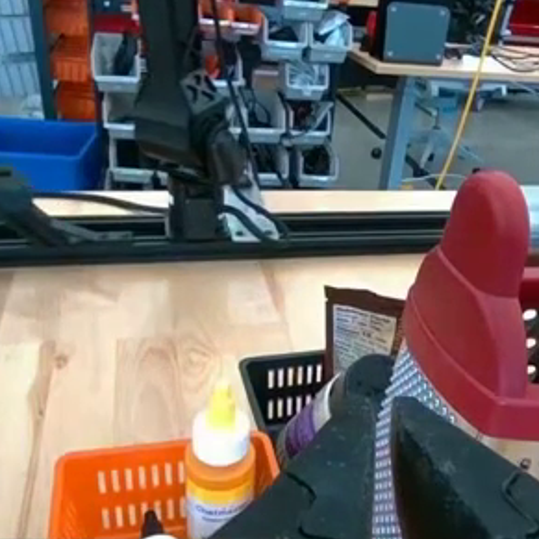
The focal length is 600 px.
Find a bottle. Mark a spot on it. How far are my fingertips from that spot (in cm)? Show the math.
Where the fingertips would meet: pixel (377, 422), depth ≈ 10.9 cm
Bottle: pixel (219, 456), depth ≈ 28.1 cm
Ahead = object depth - fingertip depth = 28.1 - 10.9 = 17.2 cm
Right of the fingertips ≈ -5.7 cm
Down from the fingertips ≈ 4.5 cm
Distance = √(ahead² + right² + down²) = √(17.2² + (-5.7)² + 4.5²) = 18.7 cm
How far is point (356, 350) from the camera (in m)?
0.361
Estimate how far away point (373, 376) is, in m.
0.304
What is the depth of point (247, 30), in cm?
193.8
